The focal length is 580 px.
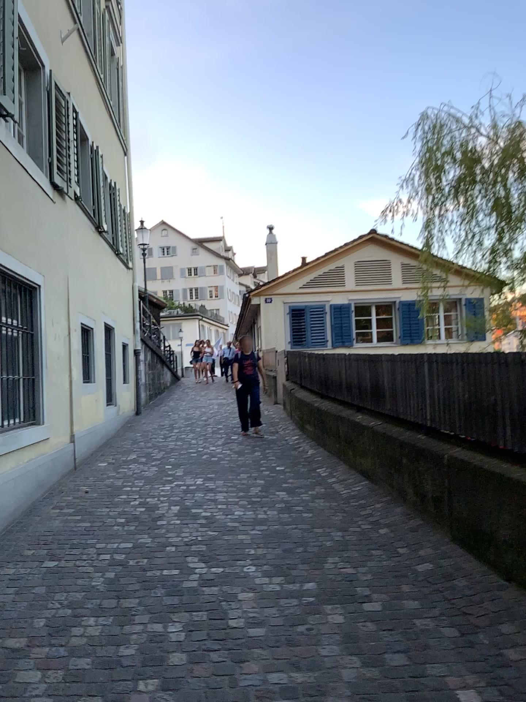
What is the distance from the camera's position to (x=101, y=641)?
2.79 m

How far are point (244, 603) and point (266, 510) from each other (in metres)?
1.80

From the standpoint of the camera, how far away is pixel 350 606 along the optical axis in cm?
315

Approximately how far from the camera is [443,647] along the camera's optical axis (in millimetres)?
2725

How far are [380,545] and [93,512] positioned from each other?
233cm

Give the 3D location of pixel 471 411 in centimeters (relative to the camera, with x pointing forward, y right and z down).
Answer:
(387, 139, 45)

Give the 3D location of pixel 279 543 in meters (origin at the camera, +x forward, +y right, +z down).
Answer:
(4.15, 0.13, 1.42)

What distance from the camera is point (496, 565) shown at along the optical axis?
340cm

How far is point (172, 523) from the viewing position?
15.0ft

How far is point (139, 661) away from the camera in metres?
2.63

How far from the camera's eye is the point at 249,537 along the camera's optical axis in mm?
4273

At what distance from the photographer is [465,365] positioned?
3.93 meters

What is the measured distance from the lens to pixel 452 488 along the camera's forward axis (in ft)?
13.2

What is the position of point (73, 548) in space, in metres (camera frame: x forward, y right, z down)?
(3.99, -1.29, 1.40)

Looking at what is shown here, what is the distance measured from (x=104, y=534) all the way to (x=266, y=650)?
1954mm
